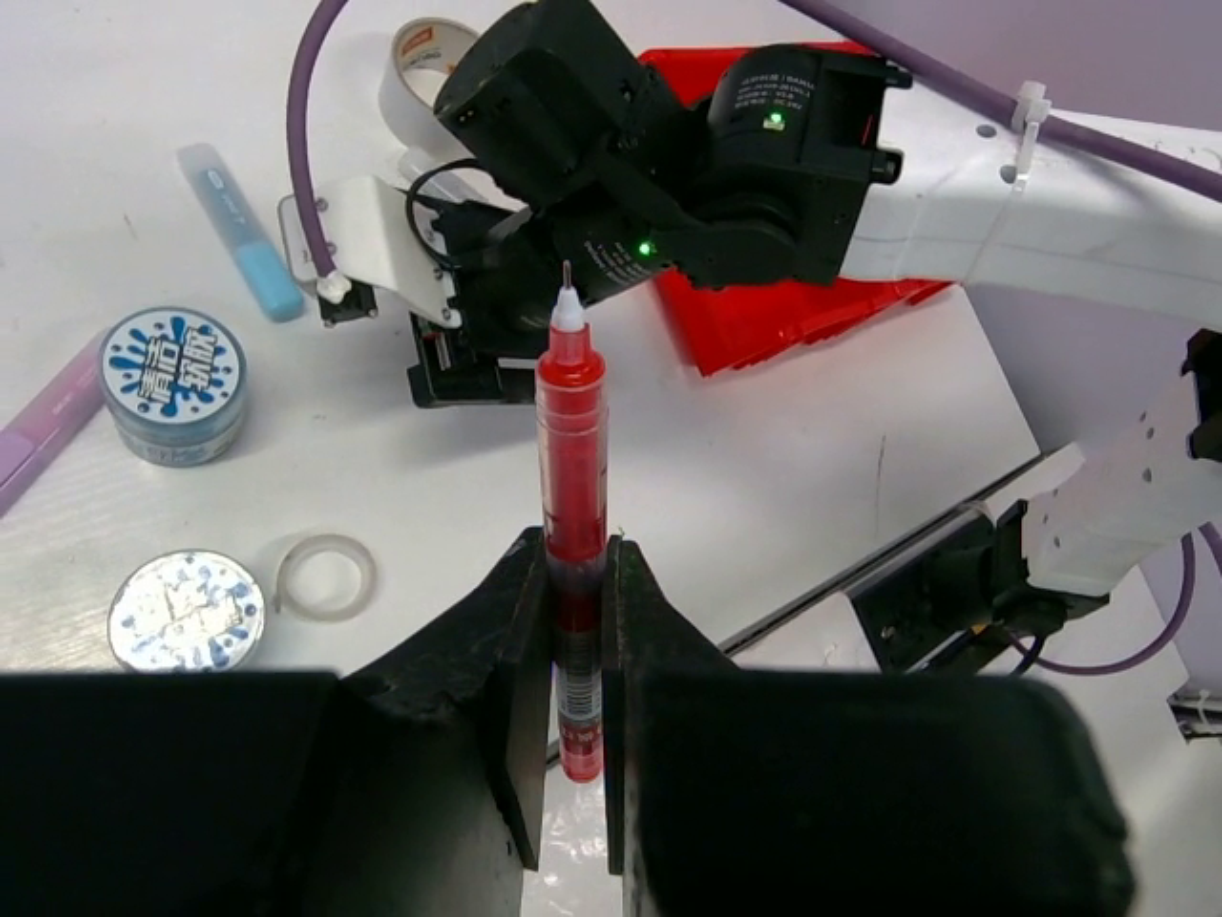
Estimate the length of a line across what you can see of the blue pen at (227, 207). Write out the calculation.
Real size ≈ 12.6 cm
Opposite edges: (191, 145), (291, 317)
Size in the image = √((291 − 191)² + (317 − 145)²) = 199 px
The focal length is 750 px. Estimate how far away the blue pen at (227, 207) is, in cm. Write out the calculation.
Distance = focal length × real size ÷ size in the image = 750 × 12.6 ÷ 199 = 47.5 cm
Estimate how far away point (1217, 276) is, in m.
0.264
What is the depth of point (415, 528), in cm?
46.3
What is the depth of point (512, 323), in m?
0.367
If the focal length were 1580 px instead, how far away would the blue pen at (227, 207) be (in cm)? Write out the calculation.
Distance = focal length × real size ÷ size in the image = 1580 × 12.6 ÷ 199 = 100.0 cm
